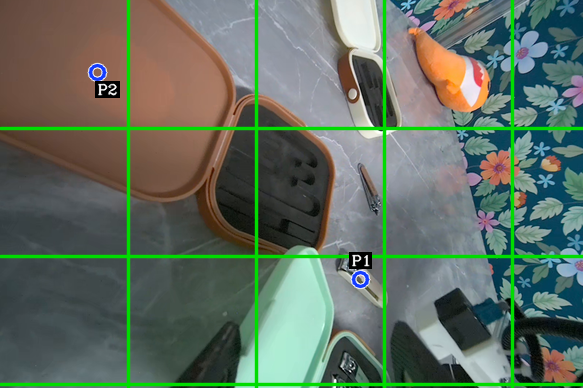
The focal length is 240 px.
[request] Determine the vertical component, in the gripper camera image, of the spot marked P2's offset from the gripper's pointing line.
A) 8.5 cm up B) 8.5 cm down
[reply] A
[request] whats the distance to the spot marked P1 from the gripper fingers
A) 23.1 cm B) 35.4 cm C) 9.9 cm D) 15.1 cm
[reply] D
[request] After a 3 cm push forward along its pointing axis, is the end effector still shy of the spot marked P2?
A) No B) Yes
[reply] B
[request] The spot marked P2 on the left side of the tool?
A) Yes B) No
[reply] A
